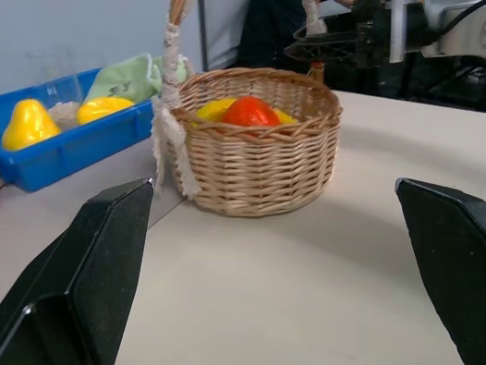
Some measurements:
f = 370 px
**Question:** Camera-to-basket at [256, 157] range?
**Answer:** About 33.2 centimetres from the camera.

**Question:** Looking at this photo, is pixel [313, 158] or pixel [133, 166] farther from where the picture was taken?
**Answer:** Pixel [133, 166] lies farther out.

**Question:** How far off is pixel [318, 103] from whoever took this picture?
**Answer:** Roughly 42.7 centimetres.

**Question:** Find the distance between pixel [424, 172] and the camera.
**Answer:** Roughly 43.7 centimetres.

